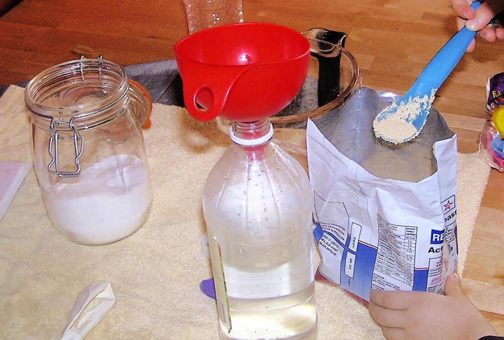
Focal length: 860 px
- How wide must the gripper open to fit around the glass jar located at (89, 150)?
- 0.128 m
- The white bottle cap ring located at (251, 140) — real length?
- 0.037 m
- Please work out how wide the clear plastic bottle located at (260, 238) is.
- 0.101 m
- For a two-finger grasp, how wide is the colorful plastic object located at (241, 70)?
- 0.105 m
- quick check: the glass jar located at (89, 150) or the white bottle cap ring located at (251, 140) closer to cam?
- the white bottle cap ring
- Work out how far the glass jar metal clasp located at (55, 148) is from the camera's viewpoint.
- 0.895 m
